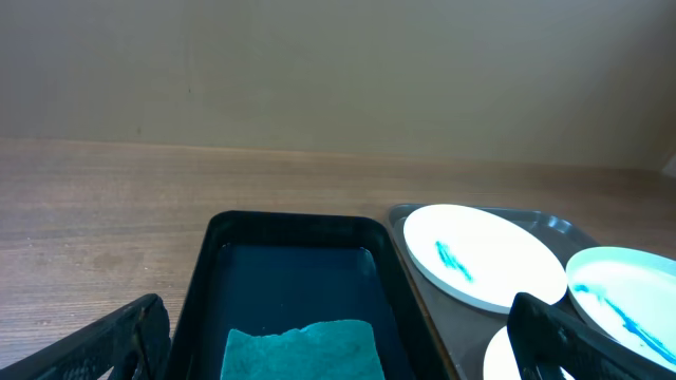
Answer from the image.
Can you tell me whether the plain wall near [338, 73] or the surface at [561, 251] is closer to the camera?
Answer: The surface at [561, 251].
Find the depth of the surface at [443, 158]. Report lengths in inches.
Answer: 27.6 in.
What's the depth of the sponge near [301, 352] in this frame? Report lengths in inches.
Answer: 9.5 in.
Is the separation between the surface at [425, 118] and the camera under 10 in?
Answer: No.
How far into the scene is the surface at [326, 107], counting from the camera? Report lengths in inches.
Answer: 23.5 in.
